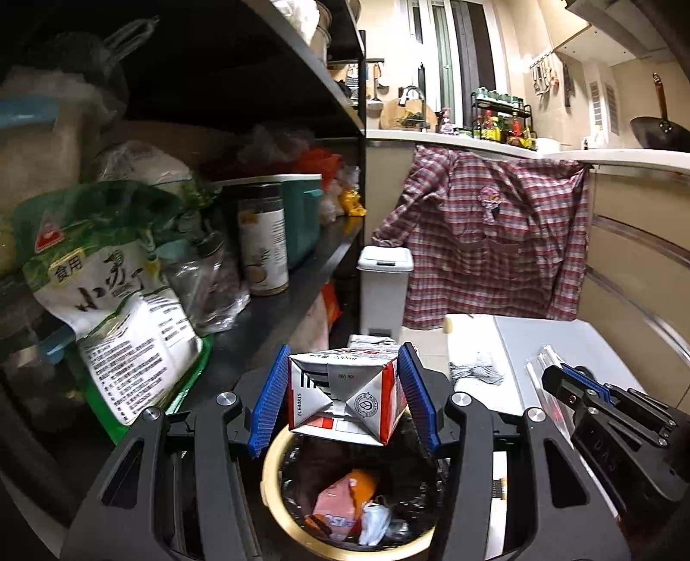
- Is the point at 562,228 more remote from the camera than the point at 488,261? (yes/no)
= no
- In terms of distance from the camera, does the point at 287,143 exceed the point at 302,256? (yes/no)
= yes
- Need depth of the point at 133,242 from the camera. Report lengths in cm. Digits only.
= 18.1
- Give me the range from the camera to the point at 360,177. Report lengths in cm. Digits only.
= 102.0
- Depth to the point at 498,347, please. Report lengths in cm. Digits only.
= 49.3
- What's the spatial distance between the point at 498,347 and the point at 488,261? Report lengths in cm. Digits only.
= 62.0
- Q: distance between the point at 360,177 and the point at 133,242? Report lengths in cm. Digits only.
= 95.7
